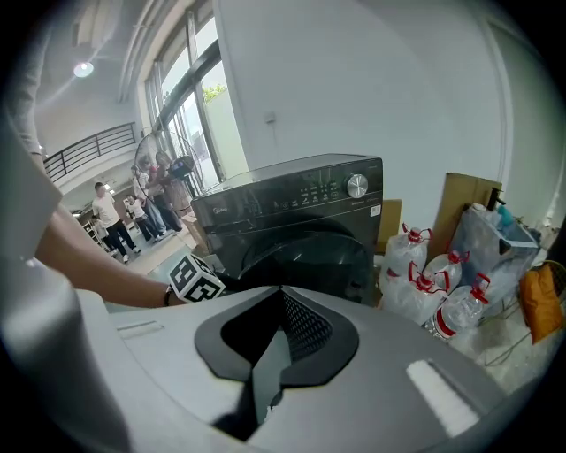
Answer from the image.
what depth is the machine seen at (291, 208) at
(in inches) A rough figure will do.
14 in
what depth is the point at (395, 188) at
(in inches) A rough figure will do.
30 in
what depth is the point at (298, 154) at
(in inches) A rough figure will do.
40 in
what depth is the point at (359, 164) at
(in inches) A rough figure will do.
12 in
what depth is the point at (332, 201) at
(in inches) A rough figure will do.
13 in
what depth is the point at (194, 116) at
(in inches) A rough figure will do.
64 in
